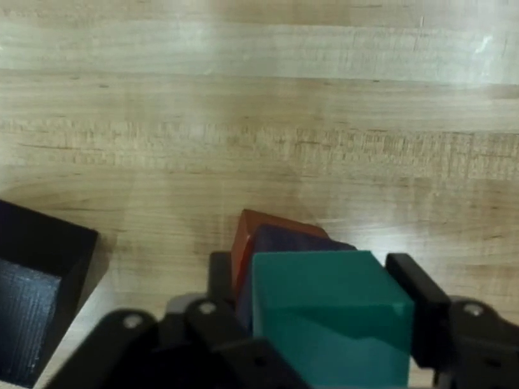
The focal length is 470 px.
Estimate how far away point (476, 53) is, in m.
0.249
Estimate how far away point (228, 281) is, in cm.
13.9
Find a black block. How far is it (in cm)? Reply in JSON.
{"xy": [4, 255], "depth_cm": 21.9}
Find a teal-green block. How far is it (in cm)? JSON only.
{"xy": [332, 303], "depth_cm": 14.2}
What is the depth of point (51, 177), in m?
0.273
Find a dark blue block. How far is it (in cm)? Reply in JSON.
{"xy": [275, 239], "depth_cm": 21.6}
